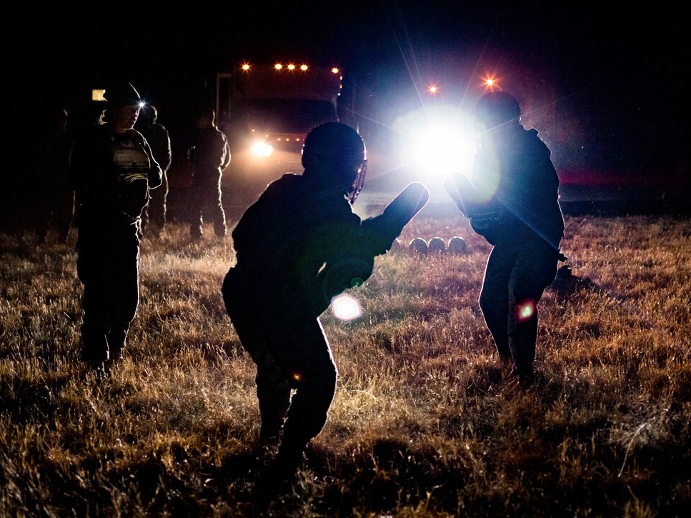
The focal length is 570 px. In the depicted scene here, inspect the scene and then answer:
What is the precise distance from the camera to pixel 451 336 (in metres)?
5.39

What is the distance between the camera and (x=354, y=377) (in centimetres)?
443

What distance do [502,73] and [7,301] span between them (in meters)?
19.1

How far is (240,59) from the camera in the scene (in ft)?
40.6

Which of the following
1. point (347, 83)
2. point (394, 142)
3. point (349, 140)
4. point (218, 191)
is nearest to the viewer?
point (349, 140)

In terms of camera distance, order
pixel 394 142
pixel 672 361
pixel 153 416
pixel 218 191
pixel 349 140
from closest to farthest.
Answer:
1. pixel 349 140
2. pixel 153 416
3. pixel 672 361
4. pixel 218 191
5. pixel 394 142

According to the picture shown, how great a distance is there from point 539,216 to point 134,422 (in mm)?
3123

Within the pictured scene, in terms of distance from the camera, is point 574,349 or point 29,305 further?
point 29,305

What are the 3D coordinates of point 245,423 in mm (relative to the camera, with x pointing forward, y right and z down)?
(3647, -640, 1052)

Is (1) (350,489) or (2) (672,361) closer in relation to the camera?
(1) (350,489)

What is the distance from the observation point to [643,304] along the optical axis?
6.24 metres

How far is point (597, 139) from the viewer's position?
895 inches

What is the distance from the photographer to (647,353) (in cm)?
471

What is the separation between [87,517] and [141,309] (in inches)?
151

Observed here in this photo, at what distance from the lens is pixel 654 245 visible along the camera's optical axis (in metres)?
10.0

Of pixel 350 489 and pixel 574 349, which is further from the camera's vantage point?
pixel 574 349

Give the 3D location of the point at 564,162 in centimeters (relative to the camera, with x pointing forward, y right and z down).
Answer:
(2247, 866, -382)

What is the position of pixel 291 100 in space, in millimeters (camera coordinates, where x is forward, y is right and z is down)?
(12410, -1184, -3457)

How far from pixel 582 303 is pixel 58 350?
5342mm

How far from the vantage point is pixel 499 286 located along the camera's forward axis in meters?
4.28

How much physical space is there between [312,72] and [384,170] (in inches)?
150

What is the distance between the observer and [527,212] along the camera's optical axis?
13.5 feet

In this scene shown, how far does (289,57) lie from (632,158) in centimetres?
1642
